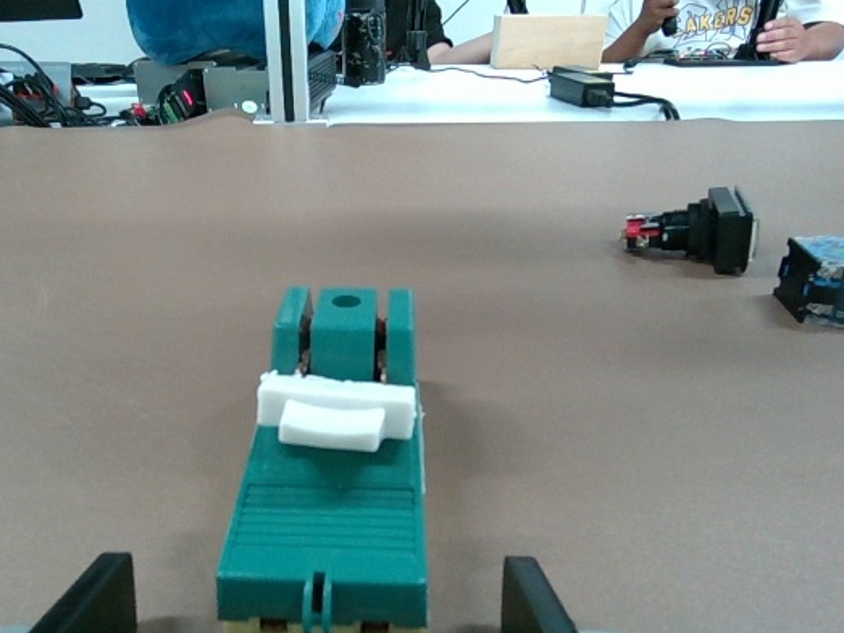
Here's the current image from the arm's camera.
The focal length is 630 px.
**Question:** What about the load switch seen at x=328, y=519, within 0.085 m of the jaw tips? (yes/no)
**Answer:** yes

